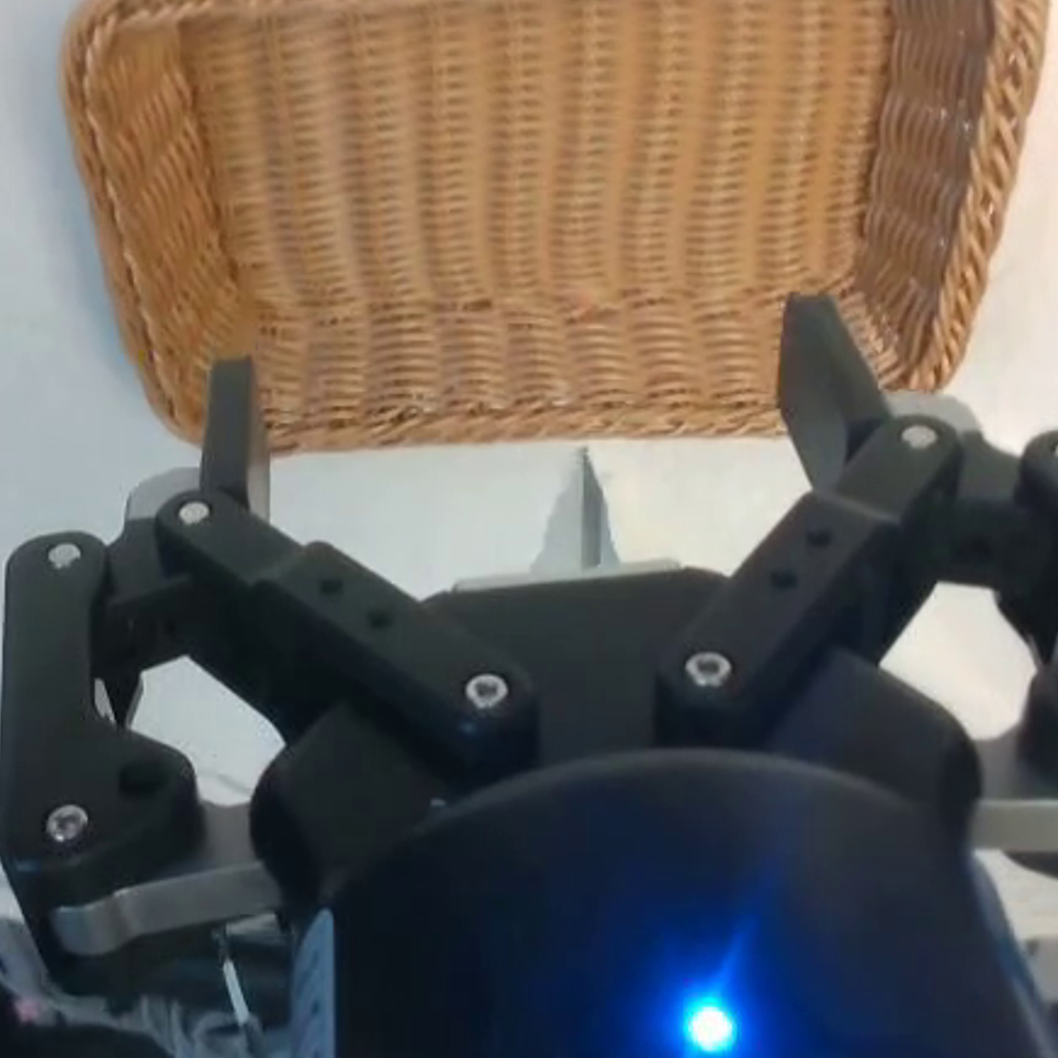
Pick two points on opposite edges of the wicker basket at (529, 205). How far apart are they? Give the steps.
Physical size ≈ 29.7 cm
Edge pixels: (91, 206), (1005, 206)
Apparent size = 1005 − 91 = 914 px
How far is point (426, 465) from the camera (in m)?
0.655
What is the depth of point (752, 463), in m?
0.640
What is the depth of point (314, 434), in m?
0.567
